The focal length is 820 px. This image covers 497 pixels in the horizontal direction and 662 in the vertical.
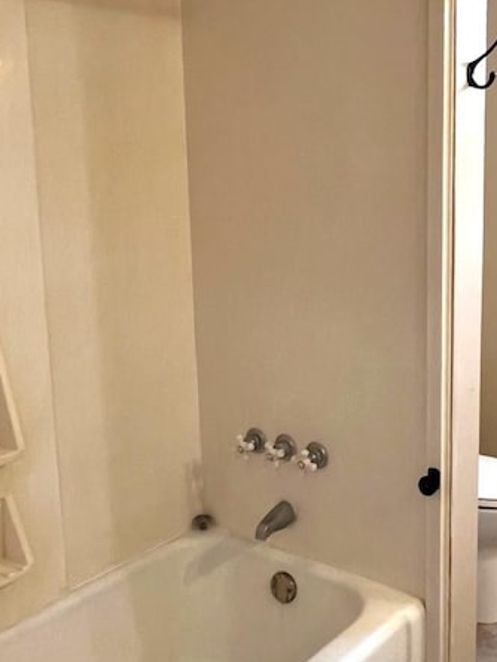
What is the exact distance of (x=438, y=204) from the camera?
171cm

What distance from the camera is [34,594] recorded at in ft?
6.22

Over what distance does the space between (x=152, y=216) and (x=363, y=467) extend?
814 millimetres

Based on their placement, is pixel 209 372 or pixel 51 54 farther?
pixel 209 372

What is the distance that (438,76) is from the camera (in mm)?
1663

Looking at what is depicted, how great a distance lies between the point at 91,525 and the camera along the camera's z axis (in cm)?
202

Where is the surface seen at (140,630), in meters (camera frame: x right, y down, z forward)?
(-0.27, 0.75, 2.11)

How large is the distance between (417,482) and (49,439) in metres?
0.84

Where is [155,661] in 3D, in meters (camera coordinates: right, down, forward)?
(-0.24, 0.84, 2.14)

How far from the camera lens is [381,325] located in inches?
73.3

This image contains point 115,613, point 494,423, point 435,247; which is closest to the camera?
point 435,247

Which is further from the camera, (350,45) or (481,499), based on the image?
(481,499)

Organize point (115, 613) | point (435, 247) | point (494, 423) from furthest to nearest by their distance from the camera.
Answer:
point (494, 423)
point (115, 613)
point (435, 247)

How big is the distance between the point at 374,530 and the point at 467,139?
0.93 metres

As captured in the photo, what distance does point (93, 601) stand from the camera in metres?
1.99

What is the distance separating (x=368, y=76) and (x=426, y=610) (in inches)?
47.7

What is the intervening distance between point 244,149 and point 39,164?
508mm

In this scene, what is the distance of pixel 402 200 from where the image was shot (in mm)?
1770

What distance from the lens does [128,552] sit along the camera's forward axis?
2125mm

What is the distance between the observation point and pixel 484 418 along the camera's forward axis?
10.1 feet

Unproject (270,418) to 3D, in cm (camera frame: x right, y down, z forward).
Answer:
(6, 22, 212)

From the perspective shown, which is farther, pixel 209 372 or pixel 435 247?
pixel 209 372

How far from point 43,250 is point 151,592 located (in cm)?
93
